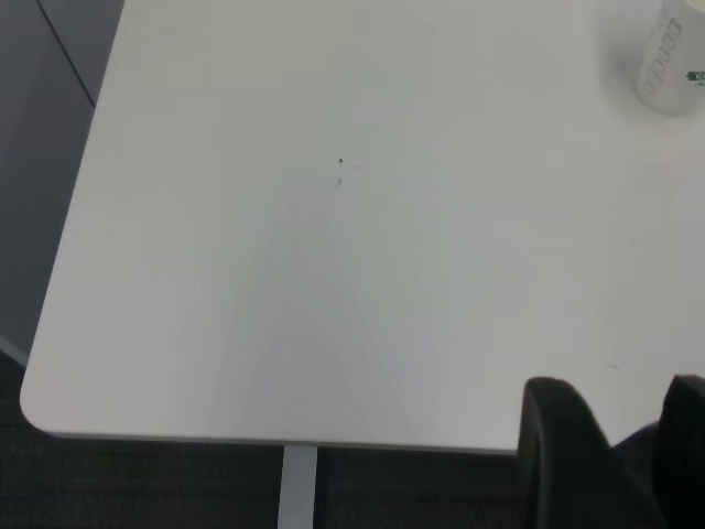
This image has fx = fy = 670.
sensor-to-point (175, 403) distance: 47.8 cm
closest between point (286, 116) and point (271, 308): Point (271, 308)
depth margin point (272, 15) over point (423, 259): 12.0 cm
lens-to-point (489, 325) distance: 49.9 cm
